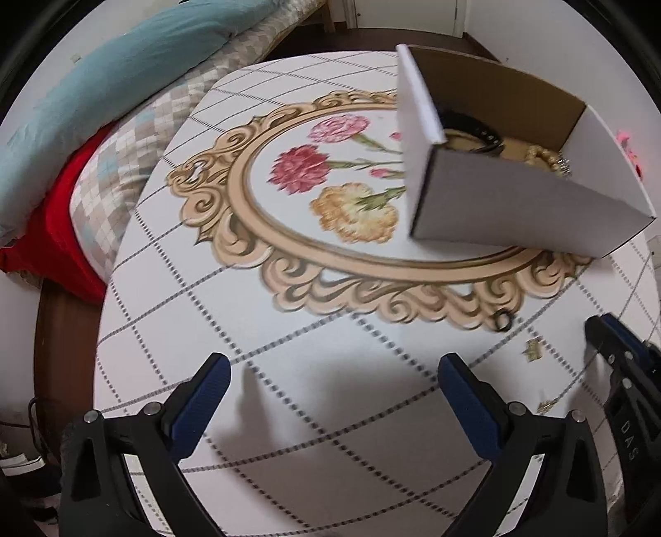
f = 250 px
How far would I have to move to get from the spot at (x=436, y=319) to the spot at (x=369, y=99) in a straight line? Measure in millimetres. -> 197 millimetres.
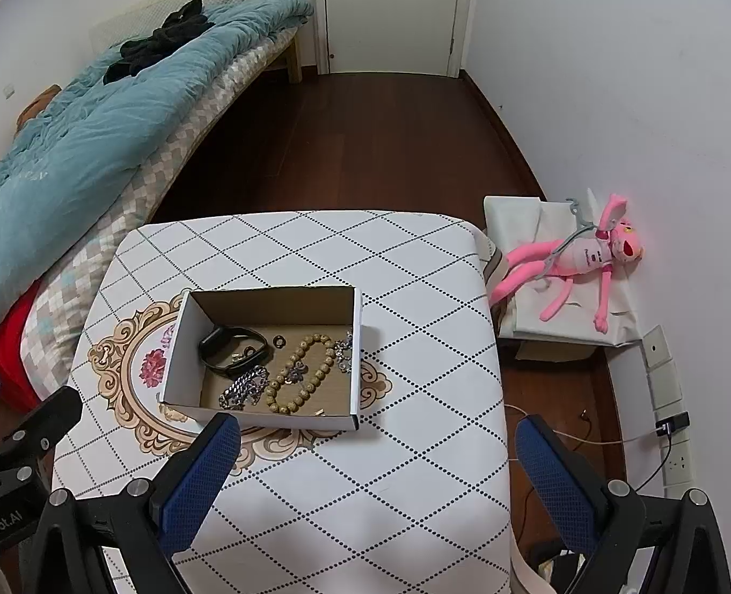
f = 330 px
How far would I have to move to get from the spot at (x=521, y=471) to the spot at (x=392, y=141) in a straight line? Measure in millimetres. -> 1312 millimetres.
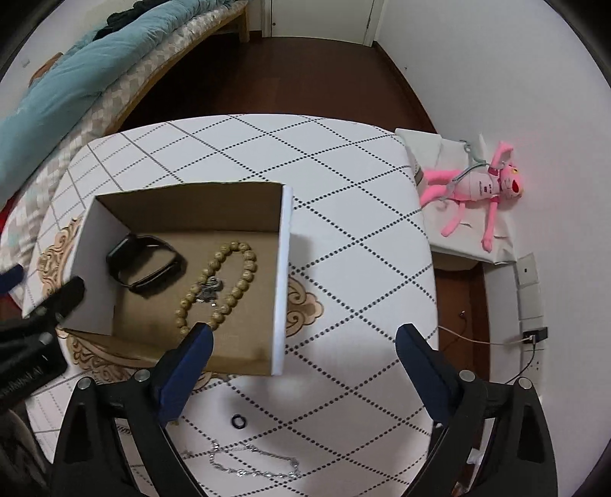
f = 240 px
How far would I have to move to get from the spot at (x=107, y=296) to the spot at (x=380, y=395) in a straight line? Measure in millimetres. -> 265 millimetres.
